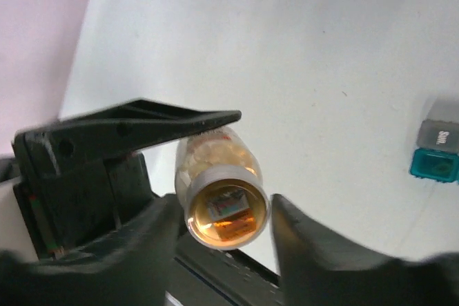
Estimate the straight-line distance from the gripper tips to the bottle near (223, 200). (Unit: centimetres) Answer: 1.7
